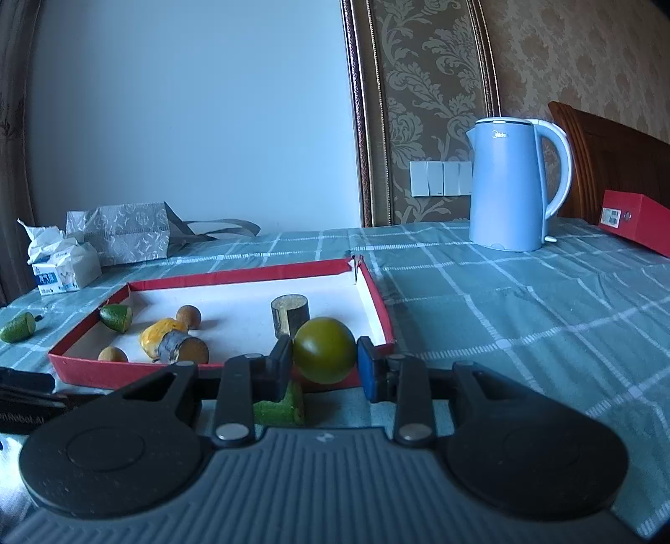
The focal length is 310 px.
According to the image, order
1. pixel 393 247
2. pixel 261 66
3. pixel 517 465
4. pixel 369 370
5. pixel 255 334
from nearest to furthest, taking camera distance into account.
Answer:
pixel 517 465 < pixel 369 370 < pixel 255 334 < pixel 393 247 < pixel 261 66

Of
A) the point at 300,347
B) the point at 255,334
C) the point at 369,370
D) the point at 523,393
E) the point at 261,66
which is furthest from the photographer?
the point at 261,66

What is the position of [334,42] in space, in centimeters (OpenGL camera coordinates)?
(2.9, 59.2, -67.1)

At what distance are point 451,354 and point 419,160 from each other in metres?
0.617

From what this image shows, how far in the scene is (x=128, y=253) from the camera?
56.9 centimetres

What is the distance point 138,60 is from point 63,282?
72.7 centimetres

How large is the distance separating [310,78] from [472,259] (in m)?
0.607

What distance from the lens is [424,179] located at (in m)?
0.746

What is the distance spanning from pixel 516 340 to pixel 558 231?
497 millimetres

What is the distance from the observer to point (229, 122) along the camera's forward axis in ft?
2.490

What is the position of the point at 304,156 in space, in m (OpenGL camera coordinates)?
(-0.048, 0.285, -0.779)

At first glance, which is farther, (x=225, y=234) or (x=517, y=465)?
(x=225, y=234)

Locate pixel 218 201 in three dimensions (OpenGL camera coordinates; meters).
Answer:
(-0.292, 0.182, -0.829)

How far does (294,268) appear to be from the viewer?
0.387 meters

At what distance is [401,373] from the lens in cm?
8.5

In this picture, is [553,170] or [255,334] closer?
[255,334]

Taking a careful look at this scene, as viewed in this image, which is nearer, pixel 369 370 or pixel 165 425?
pixel 165 425

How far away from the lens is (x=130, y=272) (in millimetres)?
536

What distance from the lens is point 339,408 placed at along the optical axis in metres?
0.199

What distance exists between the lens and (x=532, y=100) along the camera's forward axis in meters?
0.710

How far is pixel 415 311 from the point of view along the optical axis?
1.055ft

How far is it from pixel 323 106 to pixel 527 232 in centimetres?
57.3

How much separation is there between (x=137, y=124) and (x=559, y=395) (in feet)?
3.582
